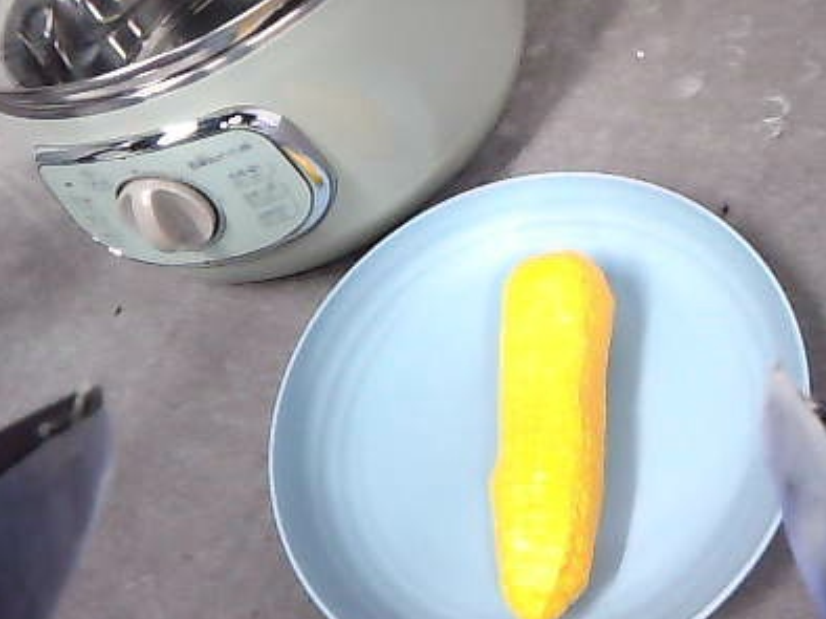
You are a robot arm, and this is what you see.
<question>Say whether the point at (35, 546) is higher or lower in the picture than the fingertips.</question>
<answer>Lower.</answer>
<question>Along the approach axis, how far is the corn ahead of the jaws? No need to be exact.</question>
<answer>About 0.15 m.</answer>
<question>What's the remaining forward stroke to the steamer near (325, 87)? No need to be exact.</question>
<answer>About 0.23 m.</answer>
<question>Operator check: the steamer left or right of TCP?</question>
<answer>Left.</answer>
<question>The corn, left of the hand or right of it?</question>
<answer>Right.</answer>
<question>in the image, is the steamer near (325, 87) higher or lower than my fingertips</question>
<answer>Higher.</answer>
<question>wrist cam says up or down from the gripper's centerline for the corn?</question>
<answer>Down.</answer>
